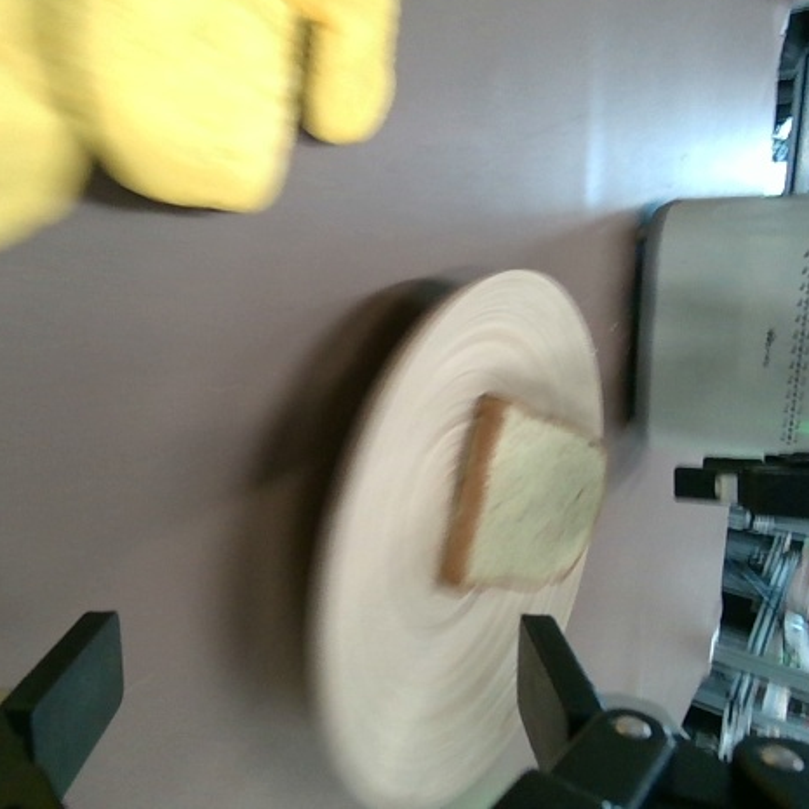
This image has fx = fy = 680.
Measured from the fingertips, the bread located at (x=533, y=474) is 288 mm away.
